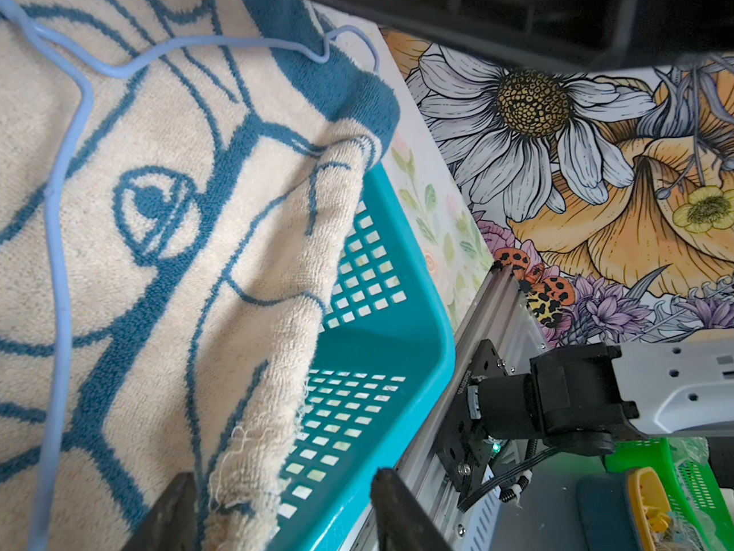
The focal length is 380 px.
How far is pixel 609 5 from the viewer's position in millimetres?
86

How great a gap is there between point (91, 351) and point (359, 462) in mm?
123

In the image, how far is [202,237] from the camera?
0.143 metres

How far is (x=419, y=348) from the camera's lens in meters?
0.265

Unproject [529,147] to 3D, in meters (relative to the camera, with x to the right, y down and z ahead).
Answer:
(0.240, -0.185, 0.653)

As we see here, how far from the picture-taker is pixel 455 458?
415 mm

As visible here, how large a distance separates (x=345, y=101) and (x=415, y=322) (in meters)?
0.143

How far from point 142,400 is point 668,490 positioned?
0.840 m

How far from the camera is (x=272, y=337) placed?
15.0 cm

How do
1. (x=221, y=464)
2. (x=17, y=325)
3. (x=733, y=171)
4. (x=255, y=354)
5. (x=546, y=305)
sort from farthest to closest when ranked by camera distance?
(x=546, y=305) > (x=733, y=171) > (x=255, y=354) > (x=221, y=464) > (x=17, y=325)

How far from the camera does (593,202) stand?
64.8 centimetres

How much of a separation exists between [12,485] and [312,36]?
9.83 inches

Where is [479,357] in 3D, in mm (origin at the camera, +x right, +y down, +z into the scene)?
(134, 96, 520)

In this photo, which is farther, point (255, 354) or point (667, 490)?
point (667, 490)

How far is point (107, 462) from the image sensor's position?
0.106m

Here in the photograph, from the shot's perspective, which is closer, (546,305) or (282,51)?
(282,51)

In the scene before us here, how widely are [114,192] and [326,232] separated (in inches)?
3.72

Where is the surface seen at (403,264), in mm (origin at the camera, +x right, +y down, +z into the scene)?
(22, -7, 270)

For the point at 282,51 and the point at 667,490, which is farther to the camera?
the point at 667,490

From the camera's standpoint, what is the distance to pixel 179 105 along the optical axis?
15.0 centimetres

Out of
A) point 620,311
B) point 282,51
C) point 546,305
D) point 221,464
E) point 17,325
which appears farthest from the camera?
point 546,305

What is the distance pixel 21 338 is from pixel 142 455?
0.168 feet

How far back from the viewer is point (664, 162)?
59.6cm
